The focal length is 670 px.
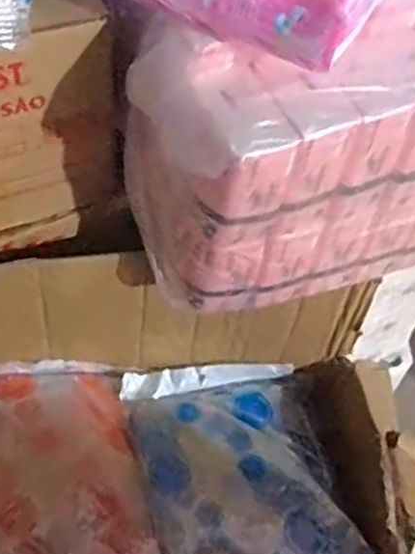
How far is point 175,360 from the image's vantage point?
0.83 meters

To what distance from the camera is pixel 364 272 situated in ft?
2.16

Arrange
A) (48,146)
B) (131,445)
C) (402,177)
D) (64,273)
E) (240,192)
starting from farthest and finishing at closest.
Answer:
(131,445)
(64,273)
(48,146)
(402,177)
(240,192)

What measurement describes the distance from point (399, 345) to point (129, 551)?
588 mm

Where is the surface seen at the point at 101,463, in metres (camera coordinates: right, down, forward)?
(-0.116, 0.200, 0.756)

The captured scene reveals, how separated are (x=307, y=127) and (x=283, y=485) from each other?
1.447 feet

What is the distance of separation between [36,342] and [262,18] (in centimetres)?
49.0

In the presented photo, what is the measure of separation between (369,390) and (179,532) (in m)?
0.26

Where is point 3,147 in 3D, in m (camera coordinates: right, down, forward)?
(-0.184, -0.117, 0.589)

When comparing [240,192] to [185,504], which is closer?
[240,192]

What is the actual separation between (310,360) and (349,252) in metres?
0.24

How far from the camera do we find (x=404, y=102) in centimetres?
48.5

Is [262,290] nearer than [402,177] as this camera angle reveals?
No

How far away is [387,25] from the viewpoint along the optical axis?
540 millimetres

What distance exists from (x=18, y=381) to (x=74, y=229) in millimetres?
223

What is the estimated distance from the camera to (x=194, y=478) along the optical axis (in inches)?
30.12

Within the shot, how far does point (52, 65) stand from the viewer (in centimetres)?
54.0

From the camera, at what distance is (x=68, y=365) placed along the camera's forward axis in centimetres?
81.8

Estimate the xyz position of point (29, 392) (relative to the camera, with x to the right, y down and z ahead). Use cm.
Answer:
(-21.1, 13.4, 80.7)

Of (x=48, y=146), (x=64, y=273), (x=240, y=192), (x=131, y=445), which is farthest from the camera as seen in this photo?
(x=131, y=445)

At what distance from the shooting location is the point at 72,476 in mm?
744

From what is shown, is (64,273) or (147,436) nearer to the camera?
(64,273)

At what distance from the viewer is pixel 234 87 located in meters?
0.47
